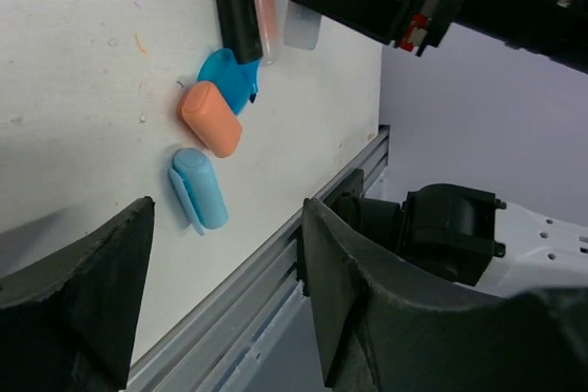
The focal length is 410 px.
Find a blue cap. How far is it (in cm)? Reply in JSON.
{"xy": [191, 171], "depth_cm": 19.5}
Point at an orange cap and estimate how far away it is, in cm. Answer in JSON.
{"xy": [204, 110], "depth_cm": 19.6}
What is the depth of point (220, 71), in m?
0.222
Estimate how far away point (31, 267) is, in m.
0.087
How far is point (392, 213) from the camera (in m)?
0.400
